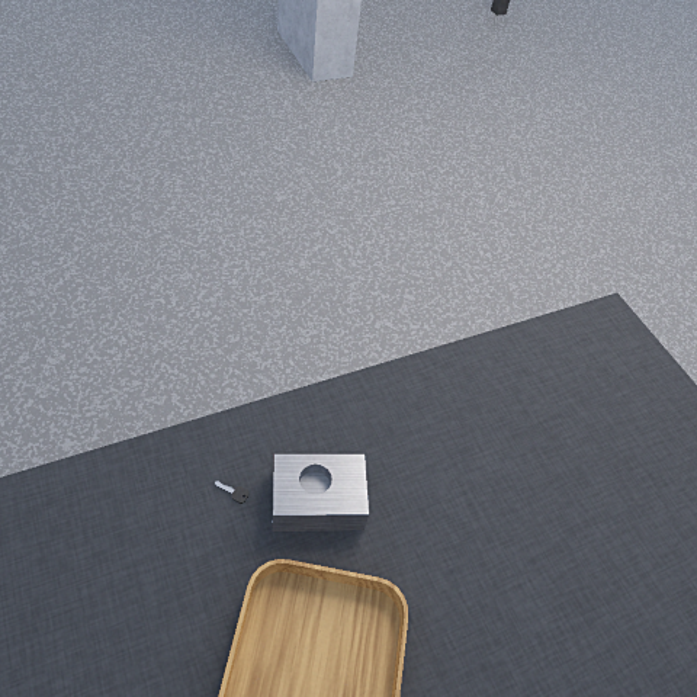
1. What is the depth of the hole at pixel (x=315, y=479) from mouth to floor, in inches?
0.8
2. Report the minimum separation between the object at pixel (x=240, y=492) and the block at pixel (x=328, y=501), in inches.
1.1
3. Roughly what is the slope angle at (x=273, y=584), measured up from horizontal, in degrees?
1
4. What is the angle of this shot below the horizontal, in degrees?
52
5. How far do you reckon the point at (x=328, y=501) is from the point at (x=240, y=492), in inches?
4.6
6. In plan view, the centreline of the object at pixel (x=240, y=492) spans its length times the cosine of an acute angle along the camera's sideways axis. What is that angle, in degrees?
26
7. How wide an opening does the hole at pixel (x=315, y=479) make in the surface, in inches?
1.5
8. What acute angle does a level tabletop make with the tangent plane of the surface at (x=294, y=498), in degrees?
0
